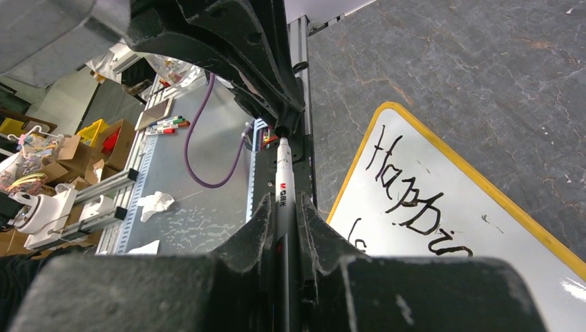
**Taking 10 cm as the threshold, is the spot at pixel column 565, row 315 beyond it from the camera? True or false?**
True

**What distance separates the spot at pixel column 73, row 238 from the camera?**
79.4 cm

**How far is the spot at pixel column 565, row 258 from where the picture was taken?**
15.7 cm

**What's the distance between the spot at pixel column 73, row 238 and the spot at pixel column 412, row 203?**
89.1 cm

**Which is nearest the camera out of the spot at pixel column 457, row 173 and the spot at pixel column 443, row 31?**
The spot at pixel column 457, row 173

